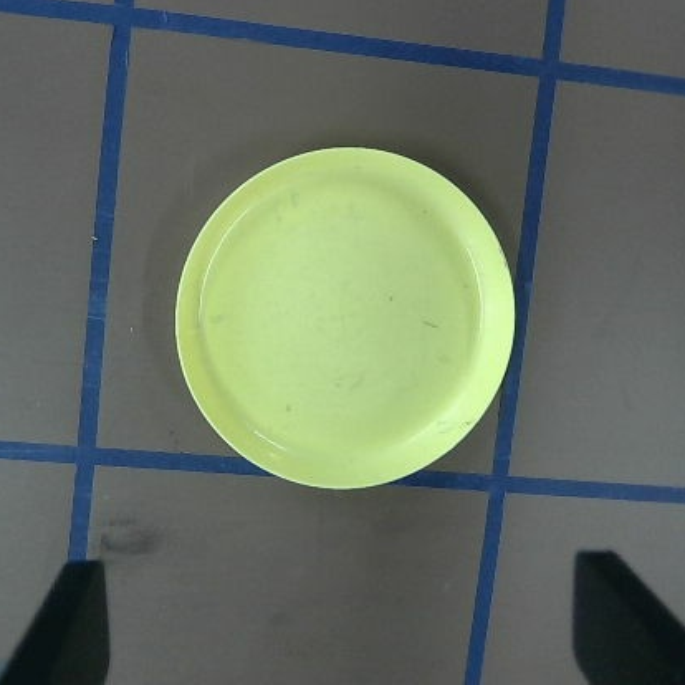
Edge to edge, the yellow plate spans 19 cm.
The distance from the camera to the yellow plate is 43 cm.
